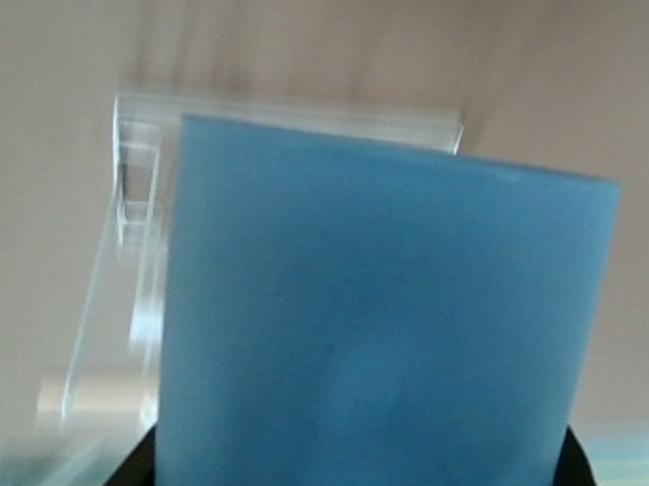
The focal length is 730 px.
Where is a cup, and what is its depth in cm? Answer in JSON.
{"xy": [374, 372], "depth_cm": 10.1}
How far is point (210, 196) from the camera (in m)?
0.10
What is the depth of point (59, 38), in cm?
40.7
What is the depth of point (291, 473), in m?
0.10
